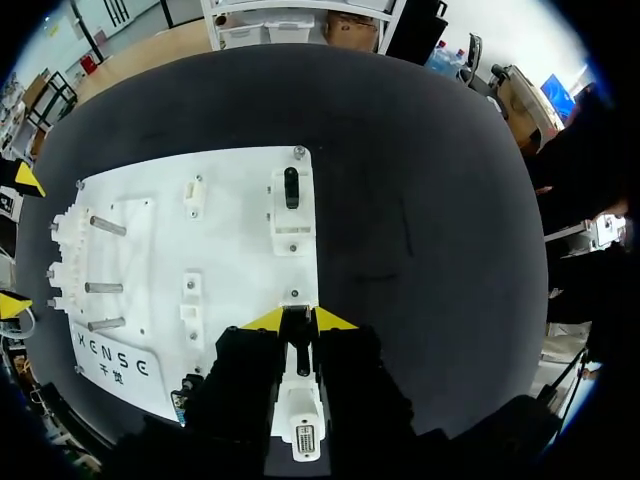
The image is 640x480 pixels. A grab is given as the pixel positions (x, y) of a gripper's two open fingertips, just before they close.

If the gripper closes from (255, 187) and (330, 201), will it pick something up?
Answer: Yes

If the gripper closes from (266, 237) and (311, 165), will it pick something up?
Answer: Yes

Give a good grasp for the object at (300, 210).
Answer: [[267, 203], [315, 201]]

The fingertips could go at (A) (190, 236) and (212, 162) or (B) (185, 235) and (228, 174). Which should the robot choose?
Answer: A

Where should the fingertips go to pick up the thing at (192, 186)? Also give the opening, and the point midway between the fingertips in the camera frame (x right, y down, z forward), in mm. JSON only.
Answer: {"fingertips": [[179, 195], [215, 201]], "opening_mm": 36, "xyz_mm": [-89, -28, 151]}

